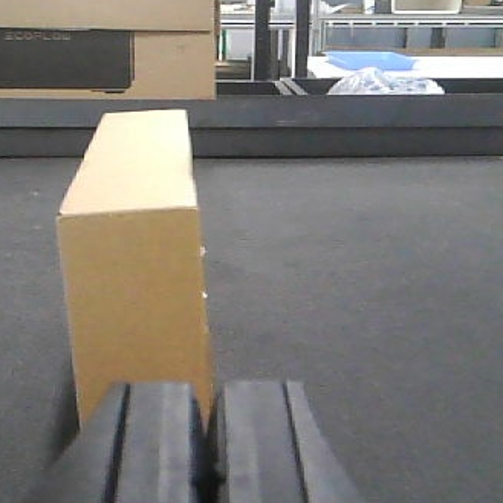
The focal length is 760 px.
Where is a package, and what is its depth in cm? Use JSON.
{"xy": [136, 274], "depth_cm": 28.9}
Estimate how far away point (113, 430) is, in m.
0.101
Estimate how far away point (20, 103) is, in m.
0.953
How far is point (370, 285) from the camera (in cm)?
60.3
